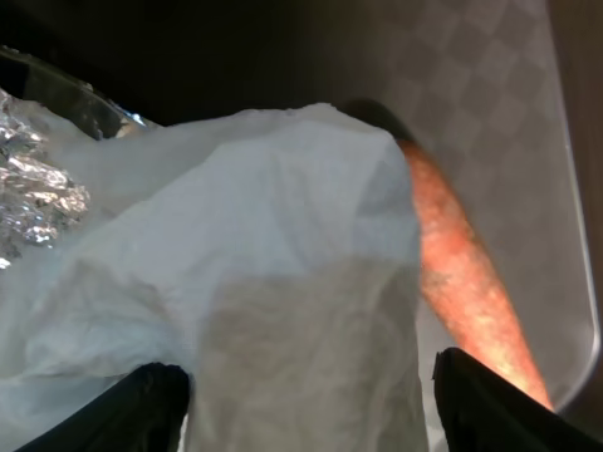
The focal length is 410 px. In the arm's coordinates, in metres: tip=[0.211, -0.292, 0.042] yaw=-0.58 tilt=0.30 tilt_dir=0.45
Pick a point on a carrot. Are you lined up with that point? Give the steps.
Carrot: pixel (464, 293)
Spot straight below the gripper: (303, 371)
Error right in the picture ≈ 0.053 m
Error up in the picture ≈ 0.008 m
Picture right, in the arm's axes = (cos(yaw), sin(yaw)) = (cos(-0.58), sin(-0.58)) = (0.836, -0.548)
Picture up, in the arm's axes = (-sin(yaw), cos(yaw)) = (0.548, 0.836)
Move = error right × picture right + error up × picture up = 0.053 × (0.836, -0.548) + 0.008 × (0.548, 0.836) = (0.049, -0.022) m
Goal = tip + move = (0.211, -0.292) + (0.049, -0.022) = (0.260, -0.314) m
Length of the move = √(0.049² + (-0.022)²) = 0.054 m
Lined up (within 0.02 m)? 0.054 ≥ 0.02, so no
